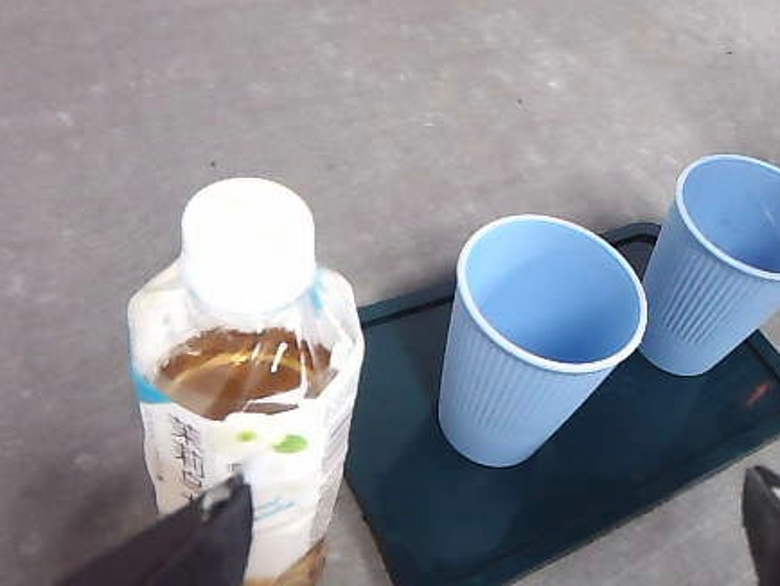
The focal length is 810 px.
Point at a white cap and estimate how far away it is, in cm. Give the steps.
Position in the image: (248, 227)
Endpoints: (248, 178), (248, 326)
Size in the image = 326 - 178 = 148 px
Real size: about 3.7 cm
Depth = focal length * real size / size in the image = 810 * 3.7 / 148 = 20.2 cm
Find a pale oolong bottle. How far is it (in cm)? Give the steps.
Position in the image: (245, 329)
Endpoints: (143, 417), (356, 384)
Size in the image = sqrt((356 - 143)^2 + (417 - 384)^2) = 216 px
Real size: about 5.7 cm
Depth = focal length * real size / size in the image = 810 * 5.7 / 216 = 21.4 cm
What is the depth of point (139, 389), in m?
0.212
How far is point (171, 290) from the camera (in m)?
0.214
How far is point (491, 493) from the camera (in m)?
0.397
